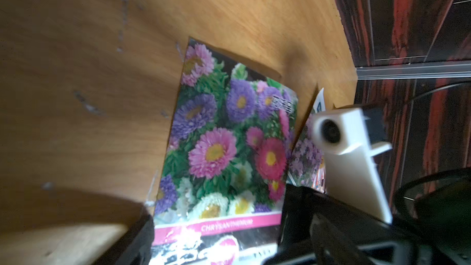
* **in-hand camera vertical offset from the tool axis to the chrysanthemum packet at pixel [224, 142]:** 17 millimetres up
* **TCP advance needed to reach the chrysanthemum packet at pixel [224, 142]:** 49 millimetres
